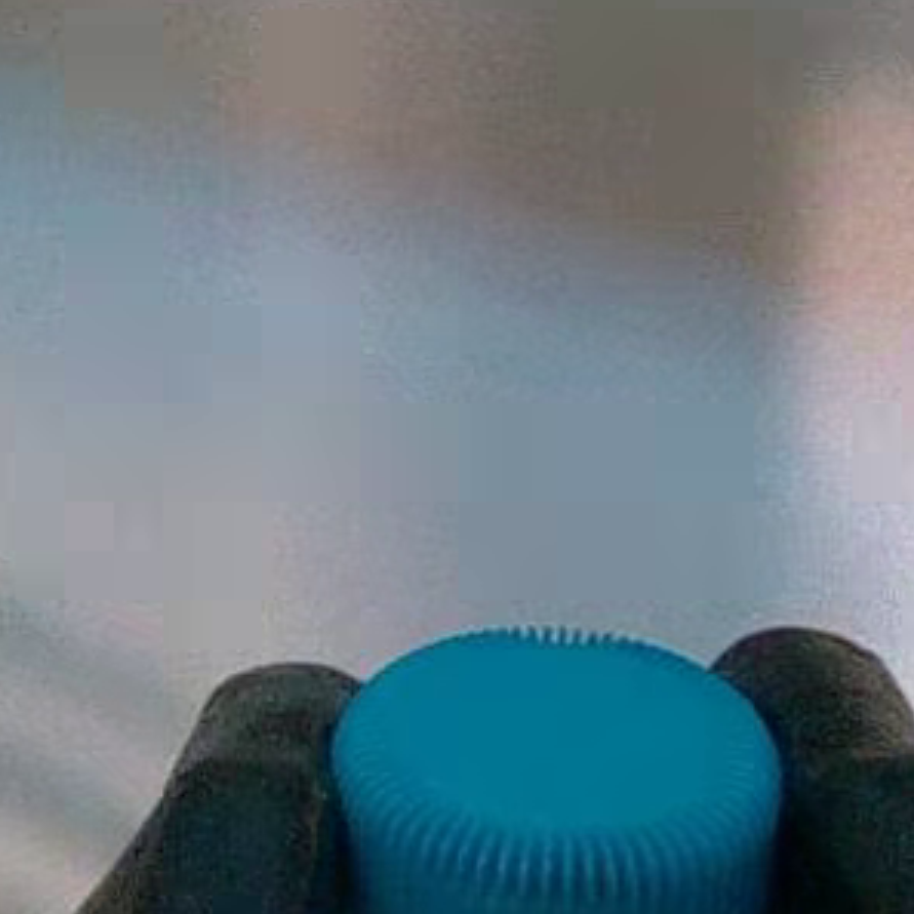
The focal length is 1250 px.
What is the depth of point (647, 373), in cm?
19.8
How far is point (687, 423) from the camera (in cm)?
19.8
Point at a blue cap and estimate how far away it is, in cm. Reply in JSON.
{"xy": [558, 844], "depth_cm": 7.0}
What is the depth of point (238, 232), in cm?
22.6
